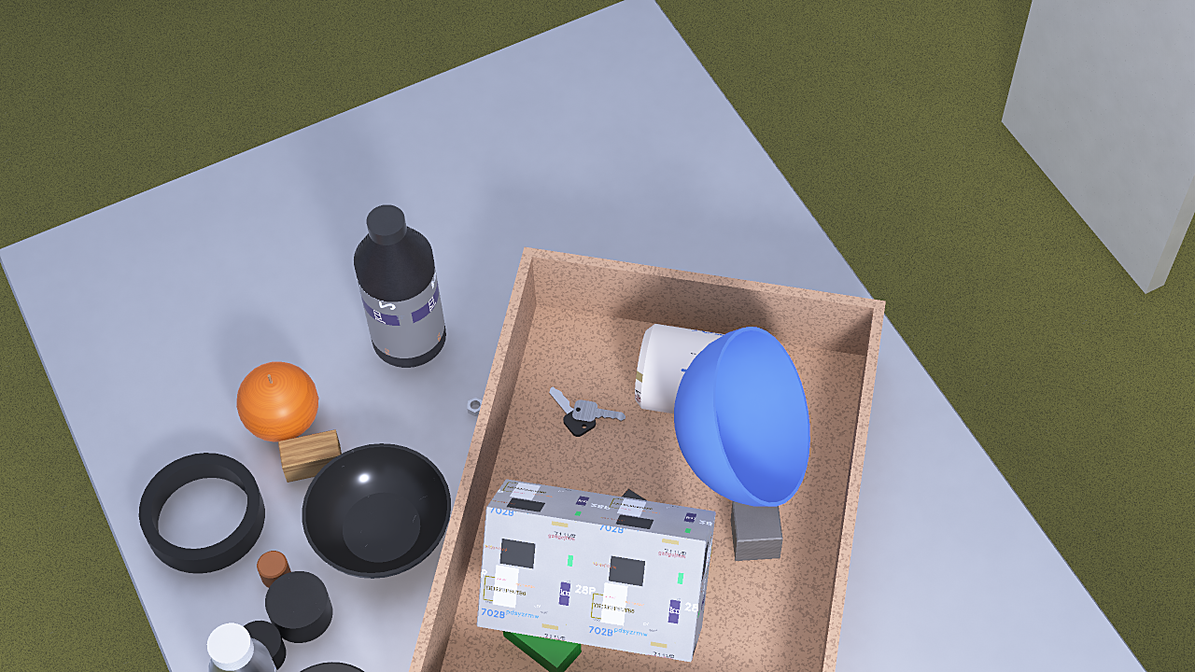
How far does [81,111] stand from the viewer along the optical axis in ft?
9.492

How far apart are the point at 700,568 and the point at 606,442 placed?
8.67 inches

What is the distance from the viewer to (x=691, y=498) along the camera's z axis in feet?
4.774

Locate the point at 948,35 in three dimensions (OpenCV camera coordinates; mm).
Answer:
(570, -486, 2939)

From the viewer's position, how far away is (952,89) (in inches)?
113.31

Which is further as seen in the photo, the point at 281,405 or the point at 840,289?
the point at 840,289

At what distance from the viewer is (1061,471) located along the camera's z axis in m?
2.500

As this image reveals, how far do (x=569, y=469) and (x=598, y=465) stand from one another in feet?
0.081

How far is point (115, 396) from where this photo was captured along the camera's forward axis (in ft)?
4.998

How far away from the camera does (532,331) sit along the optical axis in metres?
1.546

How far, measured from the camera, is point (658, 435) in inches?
58.57

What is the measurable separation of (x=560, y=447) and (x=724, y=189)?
0.992ft

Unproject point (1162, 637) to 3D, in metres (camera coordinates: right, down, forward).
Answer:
(0.737, 0.394, 2.364)

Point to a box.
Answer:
(595, 569)

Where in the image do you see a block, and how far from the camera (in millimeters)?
(308, 455), 1458 millimeters

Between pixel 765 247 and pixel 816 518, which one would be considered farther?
pixel 765 247

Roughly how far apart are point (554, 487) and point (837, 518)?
0.241 meters

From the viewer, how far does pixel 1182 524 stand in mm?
2453

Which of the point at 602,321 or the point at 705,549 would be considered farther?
the point at 602,321
